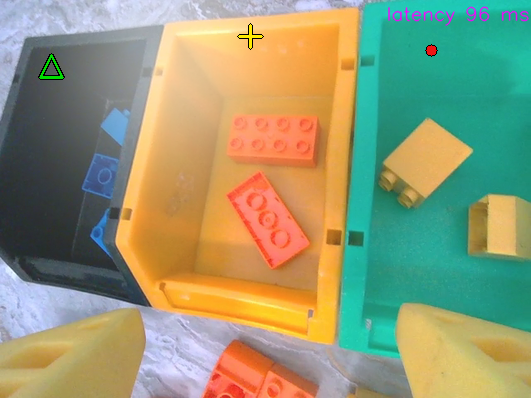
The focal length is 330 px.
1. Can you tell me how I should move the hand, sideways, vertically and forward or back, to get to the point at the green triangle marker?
167 mm left, 59 mm up, 199 mm forward.
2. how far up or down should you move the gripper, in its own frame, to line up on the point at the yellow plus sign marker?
78 mm up.
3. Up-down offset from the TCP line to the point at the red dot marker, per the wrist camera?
70 mm up.
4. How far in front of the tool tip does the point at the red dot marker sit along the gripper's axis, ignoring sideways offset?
~126 mm.
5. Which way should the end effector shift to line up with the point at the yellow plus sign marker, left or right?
Left.
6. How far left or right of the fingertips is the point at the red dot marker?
91 mm right.
